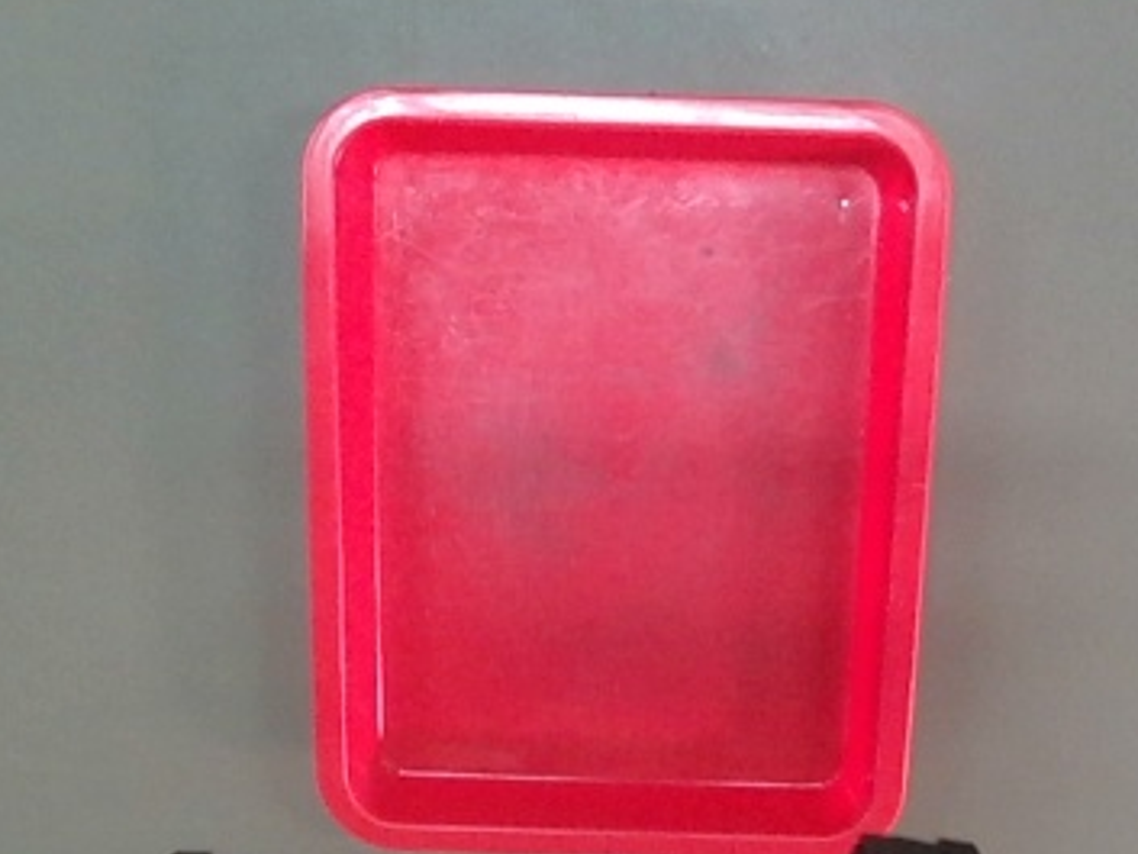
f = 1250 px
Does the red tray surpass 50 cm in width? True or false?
False
